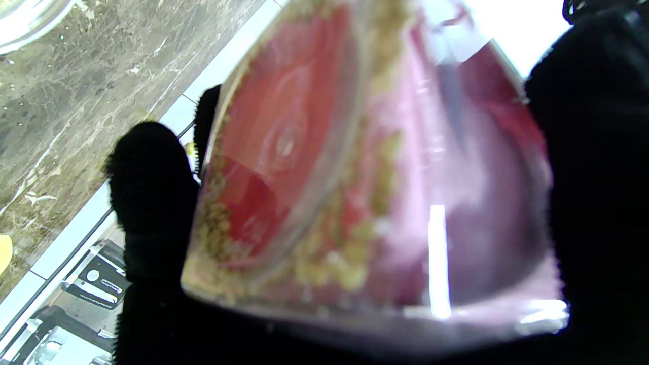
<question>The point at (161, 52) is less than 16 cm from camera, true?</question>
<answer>No</answer>
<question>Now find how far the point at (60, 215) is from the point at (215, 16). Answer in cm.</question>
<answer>40.5 cm</answer>
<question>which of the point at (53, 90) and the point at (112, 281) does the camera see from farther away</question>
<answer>The point at (112, 281)</answer>
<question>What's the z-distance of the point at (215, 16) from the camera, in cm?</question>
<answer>47.7 cm</answer>
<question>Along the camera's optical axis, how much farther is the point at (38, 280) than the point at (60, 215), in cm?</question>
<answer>8.7 cm</answer>
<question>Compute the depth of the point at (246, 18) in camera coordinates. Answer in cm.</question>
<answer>63.9 cm</answer>
